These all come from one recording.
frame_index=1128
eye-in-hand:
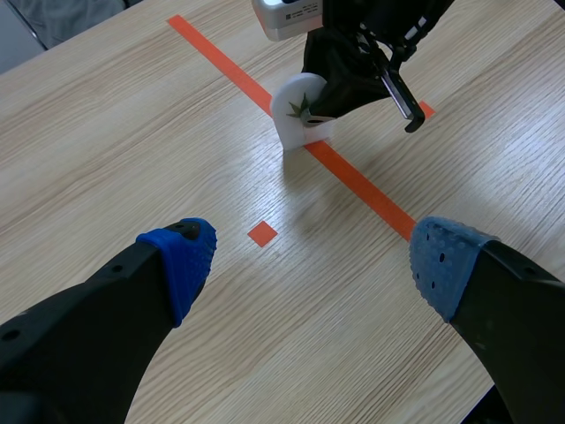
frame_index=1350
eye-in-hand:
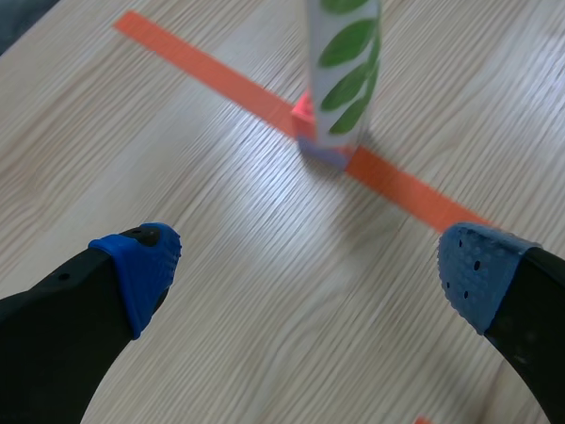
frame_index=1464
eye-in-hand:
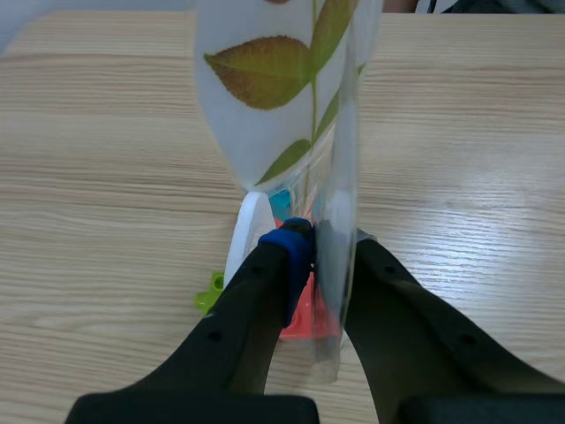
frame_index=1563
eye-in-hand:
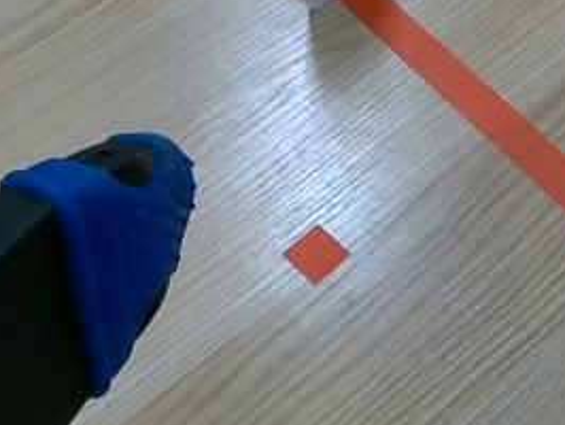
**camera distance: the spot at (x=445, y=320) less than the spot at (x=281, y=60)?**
Yes

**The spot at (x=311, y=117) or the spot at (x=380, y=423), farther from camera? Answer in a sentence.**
The spot at (x=311, y=117), it's more distant.

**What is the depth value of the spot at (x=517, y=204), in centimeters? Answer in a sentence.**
Its depth is about 34.9 cm.

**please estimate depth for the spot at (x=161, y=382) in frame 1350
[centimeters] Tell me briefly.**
Close to 19.6 cm.

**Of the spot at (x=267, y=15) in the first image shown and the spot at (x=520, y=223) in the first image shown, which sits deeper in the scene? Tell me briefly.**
The spot at (x=520, y=223) in the first image shown.

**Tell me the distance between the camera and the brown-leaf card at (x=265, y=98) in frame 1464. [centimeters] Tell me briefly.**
Estimated at 11.8 cm.

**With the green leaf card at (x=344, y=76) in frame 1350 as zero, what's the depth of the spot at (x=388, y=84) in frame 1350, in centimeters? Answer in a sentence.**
The spot at (x=388, y=84) in frame 1350 is farther by 9.1 cm.

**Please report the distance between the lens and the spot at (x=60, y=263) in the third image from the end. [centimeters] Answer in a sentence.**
The depth is 23.0 cm.

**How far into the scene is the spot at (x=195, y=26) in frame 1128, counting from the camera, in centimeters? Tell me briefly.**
Approximately 45.4 cm.

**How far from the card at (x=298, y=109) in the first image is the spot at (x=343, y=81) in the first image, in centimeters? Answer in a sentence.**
It's about 6.2 cm.

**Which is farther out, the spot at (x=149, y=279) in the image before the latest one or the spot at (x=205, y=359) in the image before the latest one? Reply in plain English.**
Looks like the spot at (x=149, y=279) in the image before the latest one.

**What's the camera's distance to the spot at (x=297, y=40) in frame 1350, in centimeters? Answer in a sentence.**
I'd say 26.2 cm.

